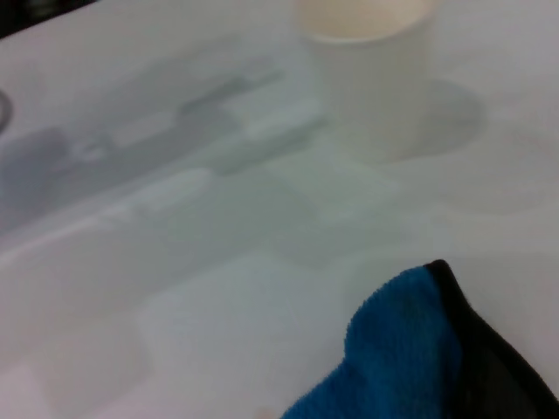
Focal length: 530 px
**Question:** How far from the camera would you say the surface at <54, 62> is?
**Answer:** About 45.7 centimeters

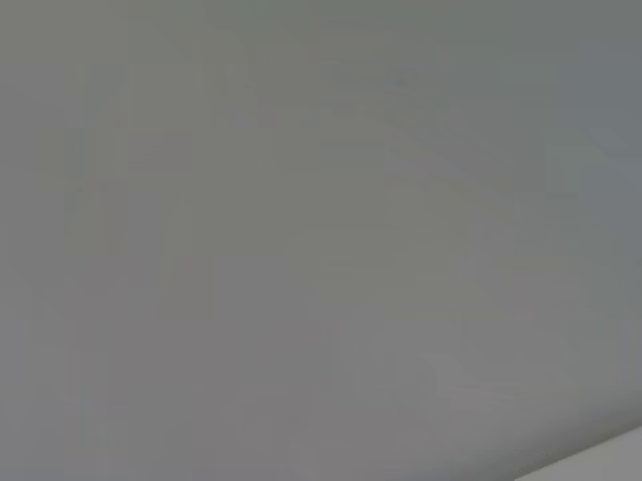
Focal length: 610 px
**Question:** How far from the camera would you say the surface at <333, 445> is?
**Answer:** About 38.0 centimeters

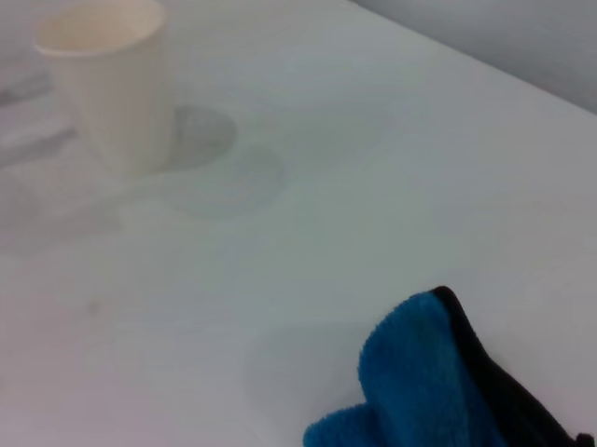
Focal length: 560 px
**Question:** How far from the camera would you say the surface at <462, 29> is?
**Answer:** About 44.4 centimeters

